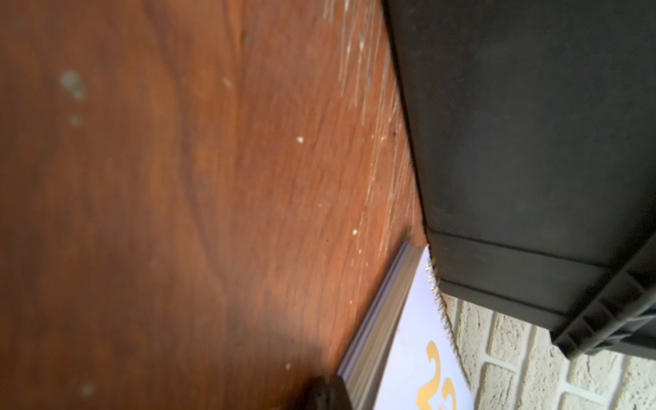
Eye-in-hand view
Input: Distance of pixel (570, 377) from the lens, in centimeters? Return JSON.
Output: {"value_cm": 34.1}
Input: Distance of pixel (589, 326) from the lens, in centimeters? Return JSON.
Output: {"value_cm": 15.0}
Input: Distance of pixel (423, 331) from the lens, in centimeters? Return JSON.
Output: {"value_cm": 13.7}
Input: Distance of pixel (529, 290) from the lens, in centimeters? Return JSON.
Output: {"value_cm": 16.9}
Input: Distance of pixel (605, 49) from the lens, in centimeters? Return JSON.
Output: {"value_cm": 6.9}
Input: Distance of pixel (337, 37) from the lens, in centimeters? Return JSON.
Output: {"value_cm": 7.6}
